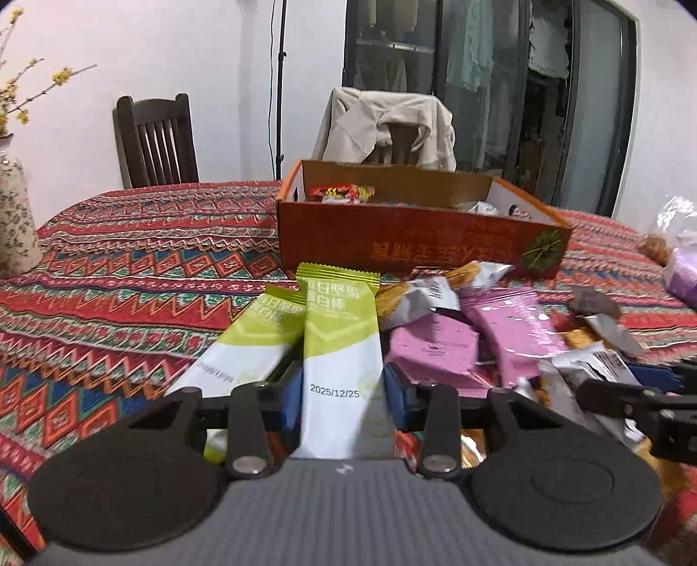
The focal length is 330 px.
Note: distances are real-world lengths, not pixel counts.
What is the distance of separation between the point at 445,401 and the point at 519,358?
0.464ft

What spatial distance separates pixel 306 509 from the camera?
0.05 metres

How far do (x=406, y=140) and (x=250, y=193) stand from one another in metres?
0.85

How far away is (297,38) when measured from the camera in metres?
1.38

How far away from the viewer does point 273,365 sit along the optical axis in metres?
0.18

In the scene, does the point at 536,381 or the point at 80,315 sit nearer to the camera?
the point at 536,381

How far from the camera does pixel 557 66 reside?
192.2cm

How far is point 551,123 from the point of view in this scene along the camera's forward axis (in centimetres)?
262.7

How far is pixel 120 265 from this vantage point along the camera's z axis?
0.992 ft

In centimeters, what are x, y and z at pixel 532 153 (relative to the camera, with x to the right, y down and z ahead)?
(211.5, -154.8, 302.2)

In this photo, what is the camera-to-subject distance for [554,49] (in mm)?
1832

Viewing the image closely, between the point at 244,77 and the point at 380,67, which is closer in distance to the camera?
the point at 244,77

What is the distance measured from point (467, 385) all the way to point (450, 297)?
0.06 m

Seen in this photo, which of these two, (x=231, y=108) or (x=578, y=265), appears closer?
(x=578, y=265)

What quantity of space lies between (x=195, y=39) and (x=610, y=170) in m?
2.85

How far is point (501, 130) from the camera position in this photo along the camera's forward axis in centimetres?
205.0

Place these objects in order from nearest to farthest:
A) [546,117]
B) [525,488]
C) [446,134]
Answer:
1. [525,488]
2. [446,134]
3. [546,117]

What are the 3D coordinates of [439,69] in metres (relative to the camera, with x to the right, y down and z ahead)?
(0.570, -1.344, 1.591)

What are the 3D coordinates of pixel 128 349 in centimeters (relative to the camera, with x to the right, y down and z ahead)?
(-16.3, 4.4, 20.2)

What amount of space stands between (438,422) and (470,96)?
2640 mm

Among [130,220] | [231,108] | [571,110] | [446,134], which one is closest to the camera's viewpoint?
[130,220]

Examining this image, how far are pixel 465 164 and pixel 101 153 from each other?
2.42m

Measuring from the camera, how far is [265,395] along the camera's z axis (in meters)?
0.10
